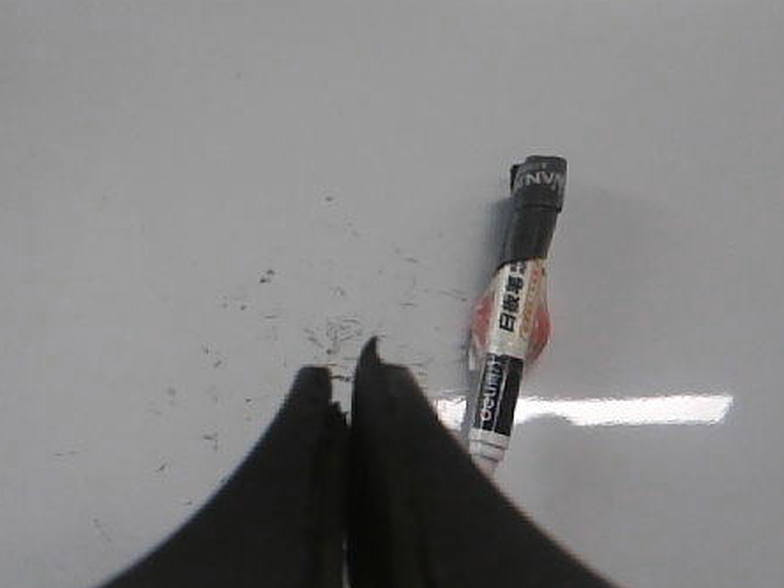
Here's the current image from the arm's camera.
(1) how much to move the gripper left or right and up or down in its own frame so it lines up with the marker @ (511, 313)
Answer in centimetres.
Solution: Shift 6 centimetres to the right and 7 centimetres down.
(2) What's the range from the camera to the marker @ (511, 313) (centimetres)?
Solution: Approximately 32 centimetres.
